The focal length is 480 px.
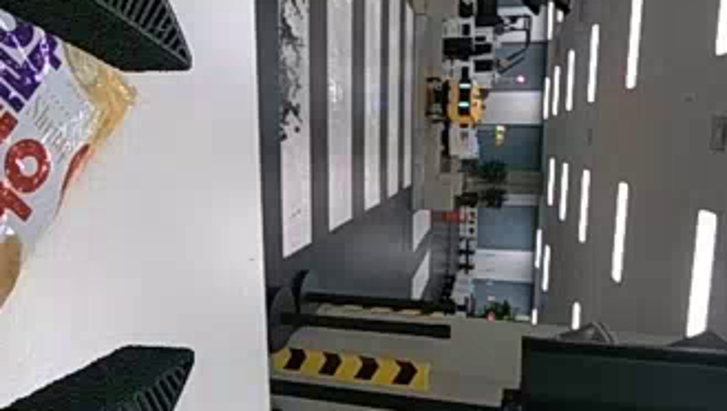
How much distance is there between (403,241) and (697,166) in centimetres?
319.4

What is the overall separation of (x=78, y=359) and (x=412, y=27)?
610.1 cm

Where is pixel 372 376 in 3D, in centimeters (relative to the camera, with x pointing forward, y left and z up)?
(232.2, -4.2, -83.1)

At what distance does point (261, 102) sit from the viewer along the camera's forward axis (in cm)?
223.1

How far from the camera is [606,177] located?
6729 millimetres

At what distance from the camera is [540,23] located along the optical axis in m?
9.71

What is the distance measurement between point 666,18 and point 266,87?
14.245 ft

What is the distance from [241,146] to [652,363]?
1.41m

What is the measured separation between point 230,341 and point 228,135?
24.7cm

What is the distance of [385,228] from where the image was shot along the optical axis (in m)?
5.00

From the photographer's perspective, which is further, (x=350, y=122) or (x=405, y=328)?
(x=350, y=122)

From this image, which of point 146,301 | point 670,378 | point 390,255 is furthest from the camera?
point 390,255

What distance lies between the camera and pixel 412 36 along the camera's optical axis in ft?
19.57

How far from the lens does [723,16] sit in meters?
3.41

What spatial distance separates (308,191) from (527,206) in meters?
8.29

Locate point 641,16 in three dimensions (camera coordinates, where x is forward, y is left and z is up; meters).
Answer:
(5.390, -3.173, 2.158)

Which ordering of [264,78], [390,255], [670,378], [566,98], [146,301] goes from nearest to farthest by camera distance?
[146,301] < [670,378] < [264,78] < [390,255] < [566,98]

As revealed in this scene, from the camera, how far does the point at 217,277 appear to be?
0.55 metres

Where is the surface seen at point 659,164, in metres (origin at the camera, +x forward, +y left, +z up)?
(4.689, -2.933, 0.406)

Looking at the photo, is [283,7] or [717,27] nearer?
[283,7]

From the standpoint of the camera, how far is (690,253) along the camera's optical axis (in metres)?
3.87

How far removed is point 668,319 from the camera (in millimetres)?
4257

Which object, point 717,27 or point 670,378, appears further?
point 717,27
